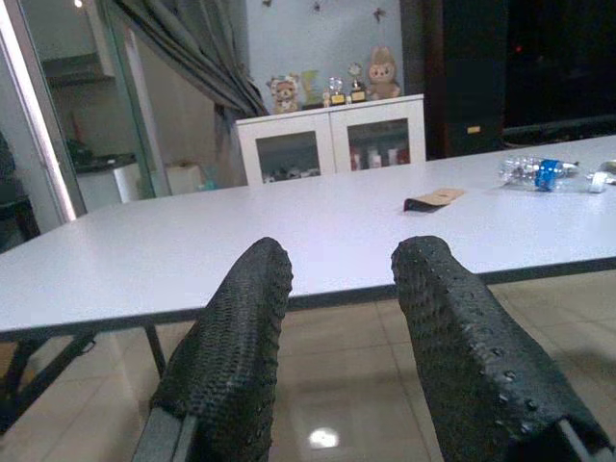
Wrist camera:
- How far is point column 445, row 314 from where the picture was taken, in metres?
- Estimated at 0.071m.
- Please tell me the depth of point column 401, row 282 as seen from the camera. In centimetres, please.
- About 10.1cm.
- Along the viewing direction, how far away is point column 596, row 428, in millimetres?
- Around 55mm.
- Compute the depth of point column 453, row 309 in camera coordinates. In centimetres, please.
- 6.8cm from the camera.
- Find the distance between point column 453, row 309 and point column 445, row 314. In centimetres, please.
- Roughly 0.3cm.
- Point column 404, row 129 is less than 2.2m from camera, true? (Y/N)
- Y.
